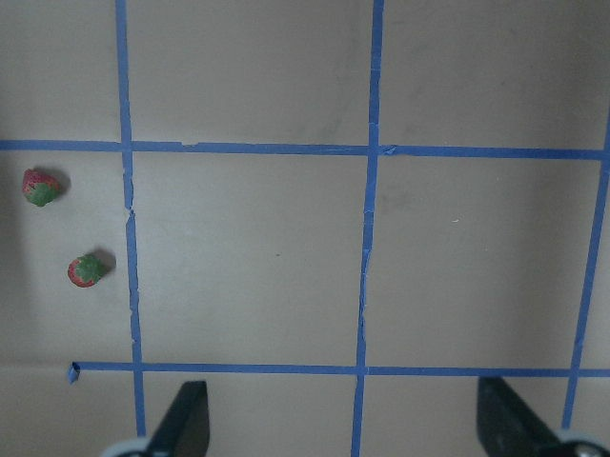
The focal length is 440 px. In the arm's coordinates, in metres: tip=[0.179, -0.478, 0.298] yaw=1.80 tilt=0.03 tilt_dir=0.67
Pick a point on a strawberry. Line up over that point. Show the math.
Strawberry: at (41, 188)
Spot straight below the gripper: (317, 248)
Error right in the picture: about -0.262 m
Error up in the picture: about 0.071 m
Picture right, in the arm's axes = (cos(yaw), sin(yaw)) = (cos(1.80), sin(1.80)) = (-0.227, 0.974)
Picture up, in the arm's axes = (-sin(yaw), cos(yaw)) = (-0.974, -0.227)
Move = error right * picture right + error up * picture up = -0.262 * (-0.227, 0.974) + 0.071 * (-0.974, -0.227) = (-0.010, -0.271) m
Target = tip + move = (0.179, -0.478) + (-0.010, -0.271) = (0.169, -0.749) m
Length of the move = sqrt((-0.010)^2 + (-0.271)^2) = 0.271 m
Lined up before the move (within 0.02 m)? 0.271 >= 0.02, so no
